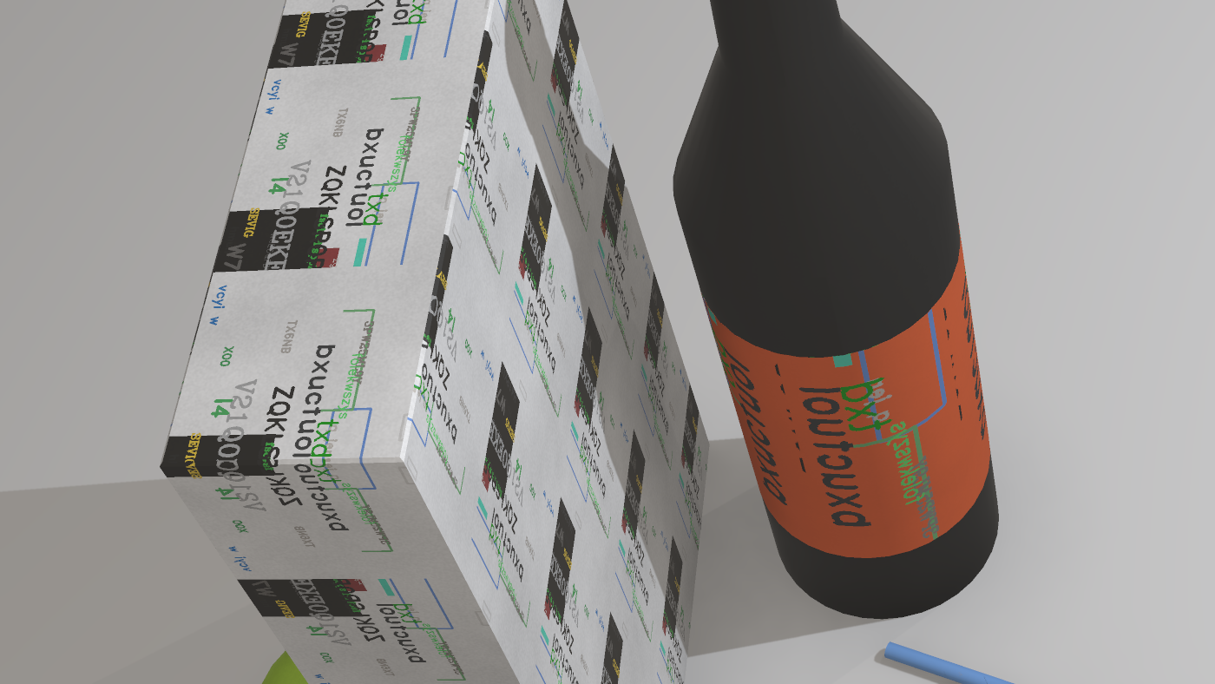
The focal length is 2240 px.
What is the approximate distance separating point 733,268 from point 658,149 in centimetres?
28.7

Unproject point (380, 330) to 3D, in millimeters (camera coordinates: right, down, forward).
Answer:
(-50, -3, 491)

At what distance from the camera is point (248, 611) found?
0.792 meters

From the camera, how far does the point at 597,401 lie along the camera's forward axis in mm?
634

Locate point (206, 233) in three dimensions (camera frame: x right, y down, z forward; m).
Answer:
(-0.162, -0.044, 0.904)

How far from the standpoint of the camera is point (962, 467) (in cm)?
68.8

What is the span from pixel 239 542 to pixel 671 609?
242 mm

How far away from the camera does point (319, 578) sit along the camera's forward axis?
1.694ft

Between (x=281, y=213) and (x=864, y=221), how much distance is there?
0.157 m

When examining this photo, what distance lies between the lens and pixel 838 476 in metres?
0.668

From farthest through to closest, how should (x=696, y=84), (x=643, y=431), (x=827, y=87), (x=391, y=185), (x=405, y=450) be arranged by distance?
(x=696, y=84) → (x=643, y=431) → (x=827, y=87) → (x=391, y=185) → (x=405, y=450)

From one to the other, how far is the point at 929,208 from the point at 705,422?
0.722 ft

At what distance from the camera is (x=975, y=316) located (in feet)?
2.624

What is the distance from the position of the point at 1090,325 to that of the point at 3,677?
406 mm

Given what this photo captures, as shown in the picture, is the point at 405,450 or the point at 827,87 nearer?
the point at 405,450

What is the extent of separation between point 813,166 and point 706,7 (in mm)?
358

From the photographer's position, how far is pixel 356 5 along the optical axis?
554 millimetres

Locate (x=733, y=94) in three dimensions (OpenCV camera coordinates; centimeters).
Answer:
(3.2, -6.3, 57.1)

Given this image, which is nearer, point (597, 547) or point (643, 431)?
point (597, 547)

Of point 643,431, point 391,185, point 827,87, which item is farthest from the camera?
point 643,431

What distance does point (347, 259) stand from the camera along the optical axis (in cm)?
50.5

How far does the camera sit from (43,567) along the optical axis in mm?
823
